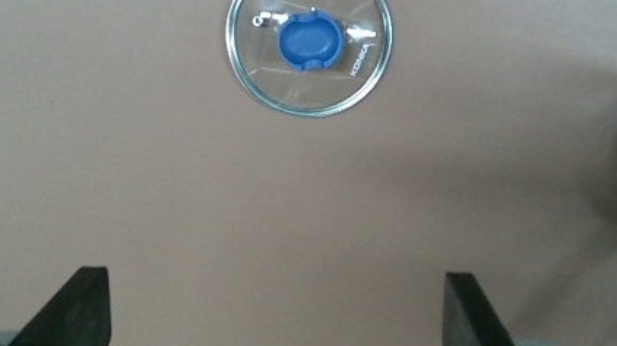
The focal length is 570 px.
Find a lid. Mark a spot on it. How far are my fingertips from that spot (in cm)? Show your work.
Where the fingertips would meet: at (277, 304), depth ≈ 16.4 cm
Lid: at (310, 27), depth ≈ 54.0 cm
Ahead = object depth − fingertip depth = 54.0 − 16.4 = 37.6 cm
Right of the fingertips ≈ 0.8 cm
Down from the fingertips ≈ -12.3 cm
Straight-line distance = √(ahead² + right² + down²) = √(37.6² + 0.8² + (-12.3)²) = 39.6 cm
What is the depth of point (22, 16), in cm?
59.1
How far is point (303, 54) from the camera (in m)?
0.543
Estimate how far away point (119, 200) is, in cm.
62.7
